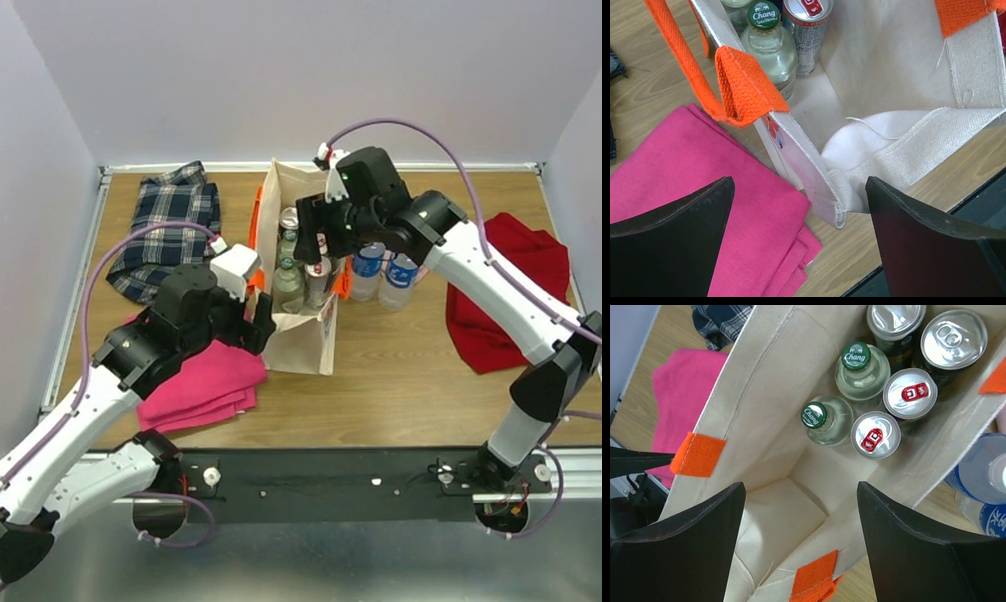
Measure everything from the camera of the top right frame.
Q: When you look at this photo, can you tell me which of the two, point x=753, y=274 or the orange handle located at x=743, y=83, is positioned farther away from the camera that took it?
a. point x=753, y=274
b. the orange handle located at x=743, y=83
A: a
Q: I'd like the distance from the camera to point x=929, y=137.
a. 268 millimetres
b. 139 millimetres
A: b
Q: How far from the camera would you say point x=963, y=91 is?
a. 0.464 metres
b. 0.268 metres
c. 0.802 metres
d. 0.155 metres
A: d
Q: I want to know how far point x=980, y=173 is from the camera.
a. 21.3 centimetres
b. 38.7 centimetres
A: b
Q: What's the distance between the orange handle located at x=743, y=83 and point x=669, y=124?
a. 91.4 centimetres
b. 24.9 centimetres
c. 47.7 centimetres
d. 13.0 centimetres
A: b
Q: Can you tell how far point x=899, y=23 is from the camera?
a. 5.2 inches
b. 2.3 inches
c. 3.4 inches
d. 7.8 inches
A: d
